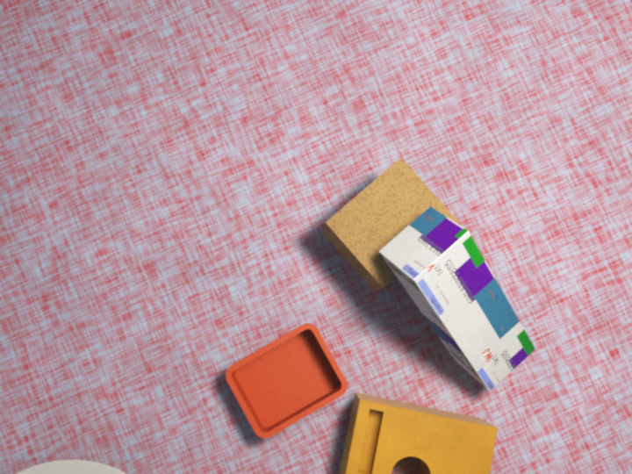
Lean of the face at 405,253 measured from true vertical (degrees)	40
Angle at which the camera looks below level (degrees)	84
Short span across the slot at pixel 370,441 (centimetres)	1.1
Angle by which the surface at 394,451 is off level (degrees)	0
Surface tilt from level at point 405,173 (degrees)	0
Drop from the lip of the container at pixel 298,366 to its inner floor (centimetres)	2.6
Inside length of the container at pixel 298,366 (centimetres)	7.3
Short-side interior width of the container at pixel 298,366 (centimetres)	5.5
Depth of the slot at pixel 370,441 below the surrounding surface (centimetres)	1.3
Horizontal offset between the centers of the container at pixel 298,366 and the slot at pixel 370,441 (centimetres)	7.8
